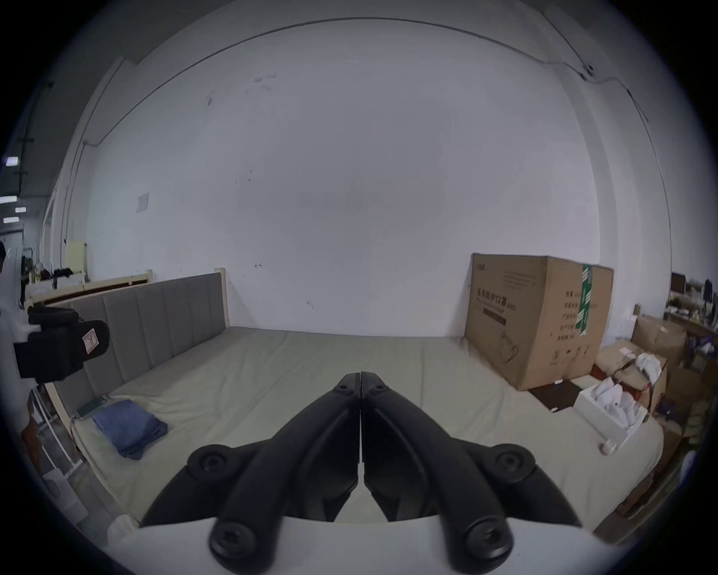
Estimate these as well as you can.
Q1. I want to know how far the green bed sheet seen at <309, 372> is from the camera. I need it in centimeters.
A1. 76.7 cm from the camera.

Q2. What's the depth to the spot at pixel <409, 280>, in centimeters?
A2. Approximately 115.4 cm.

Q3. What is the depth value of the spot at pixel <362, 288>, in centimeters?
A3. 117.3 cm.

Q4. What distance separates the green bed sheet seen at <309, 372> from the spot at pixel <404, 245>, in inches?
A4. About 31.2 in apart.

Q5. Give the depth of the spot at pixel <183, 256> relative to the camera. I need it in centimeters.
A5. I'd say 121.2 cm.

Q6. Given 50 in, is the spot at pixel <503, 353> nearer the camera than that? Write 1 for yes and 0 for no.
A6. 1

